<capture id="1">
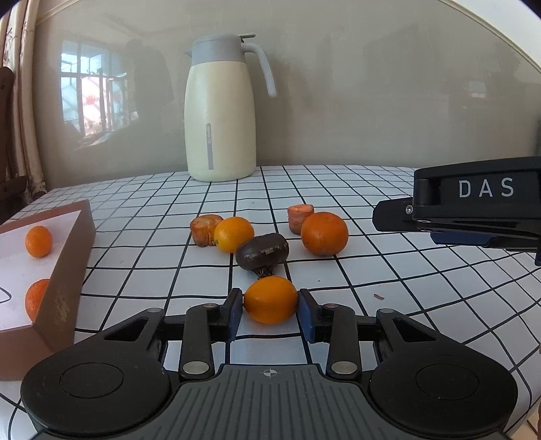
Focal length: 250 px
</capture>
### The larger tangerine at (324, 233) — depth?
~8.2 inches

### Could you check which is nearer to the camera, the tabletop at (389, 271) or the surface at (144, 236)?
the tabletop at (389, 271)

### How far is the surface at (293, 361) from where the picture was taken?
~5.1 inches

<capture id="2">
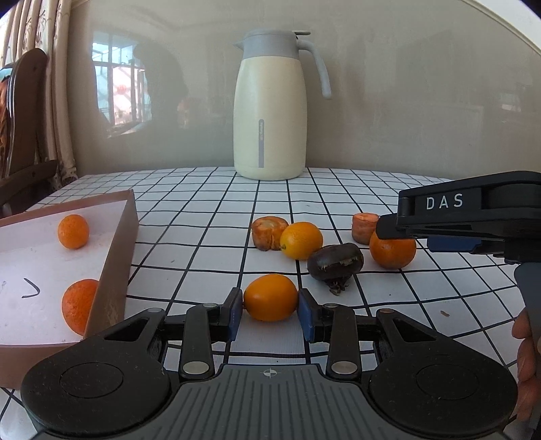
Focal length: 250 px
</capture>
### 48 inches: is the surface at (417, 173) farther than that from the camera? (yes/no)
no

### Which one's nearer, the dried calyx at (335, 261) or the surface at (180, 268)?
the dried calyx at (335, 261)

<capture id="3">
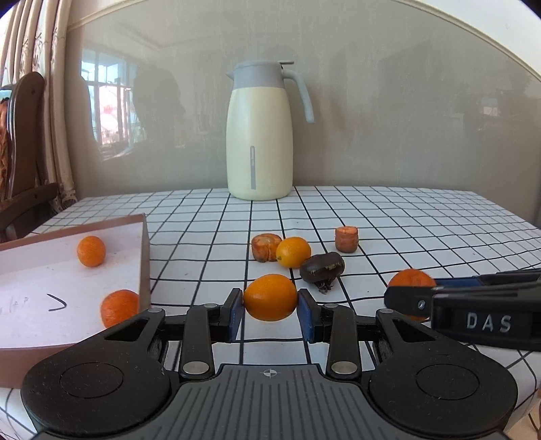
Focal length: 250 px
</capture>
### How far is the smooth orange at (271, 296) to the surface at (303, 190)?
~17.1 inches

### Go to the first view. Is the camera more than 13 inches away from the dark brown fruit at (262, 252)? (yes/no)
no

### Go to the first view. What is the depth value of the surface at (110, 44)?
~14.9 inches

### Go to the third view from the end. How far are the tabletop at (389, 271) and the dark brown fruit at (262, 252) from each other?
~4.5 inches

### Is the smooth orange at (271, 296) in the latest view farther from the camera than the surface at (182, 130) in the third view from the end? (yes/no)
no

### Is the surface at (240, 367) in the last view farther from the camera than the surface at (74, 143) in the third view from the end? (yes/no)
no

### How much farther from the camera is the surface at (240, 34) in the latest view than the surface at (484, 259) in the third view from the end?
9.5 inches

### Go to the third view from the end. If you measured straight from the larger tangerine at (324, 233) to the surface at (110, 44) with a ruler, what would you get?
~25.2 inches

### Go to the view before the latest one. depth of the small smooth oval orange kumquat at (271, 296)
~5.4 inches

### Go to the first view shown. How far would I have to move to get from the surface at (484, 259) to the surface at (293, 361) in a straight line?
~9.6 inches

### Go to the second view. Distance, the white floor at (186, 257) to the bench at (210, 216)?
~3.4 inches

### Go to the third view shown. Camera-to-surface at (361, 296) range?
~8.7 inches

